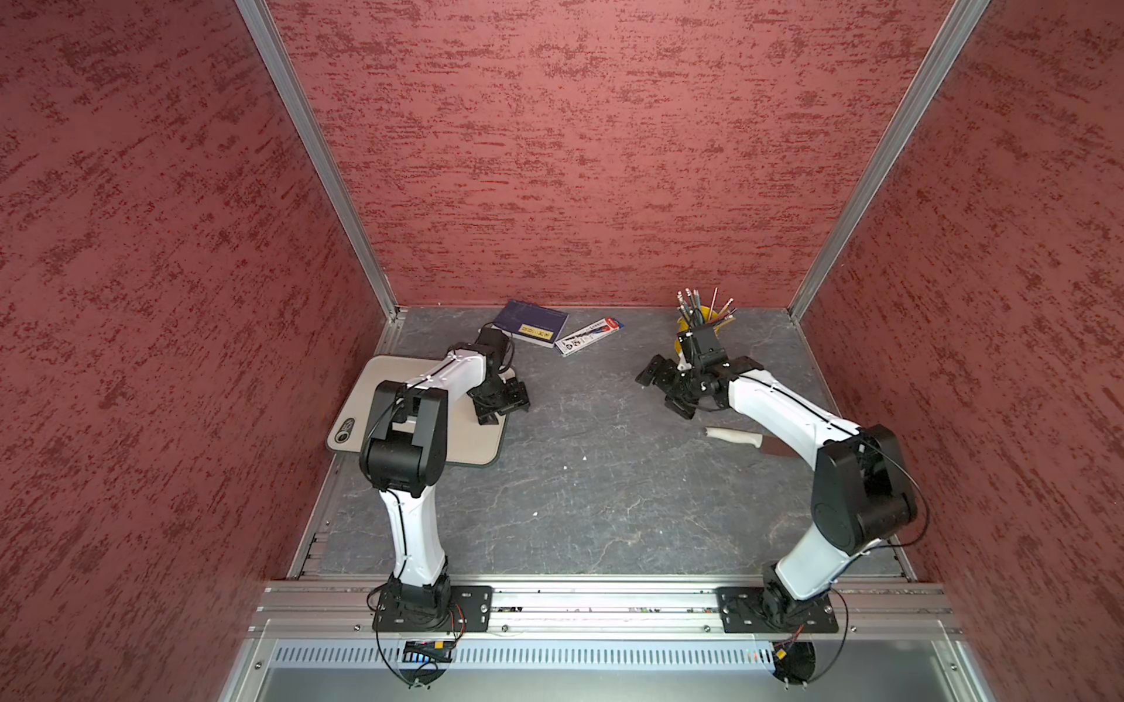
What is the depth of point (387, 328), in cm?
124.5
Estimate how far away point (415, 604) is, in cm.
65.6
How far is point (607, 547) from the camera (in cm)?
82.6
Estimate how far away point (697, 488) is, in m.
0.904
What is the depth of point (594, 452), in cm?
95.3
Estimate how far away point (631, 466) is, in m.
0.933
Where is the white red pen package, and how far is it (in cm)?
(599, 330), 116.2 cm
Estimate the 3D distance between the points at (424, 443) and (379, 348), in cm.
76.9
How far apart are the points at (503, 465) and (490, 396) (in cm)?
17.7
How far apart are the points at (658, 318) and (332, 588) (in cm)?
97.5
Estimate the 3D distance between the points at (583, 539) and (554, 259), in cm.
68.7
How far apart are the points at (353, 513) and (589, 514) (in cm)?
48.1
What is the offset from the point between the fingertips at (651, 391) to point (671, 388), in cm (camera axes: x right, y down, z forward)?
1.9, -1.7, -10.7
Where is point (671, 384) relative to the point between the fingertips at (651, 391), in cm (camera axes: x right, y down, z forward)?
1.9, -2.6, -10.8
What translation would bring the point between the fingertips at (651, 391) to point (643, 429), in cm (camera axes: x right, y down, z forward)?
-0.8, 9.4, 6.7
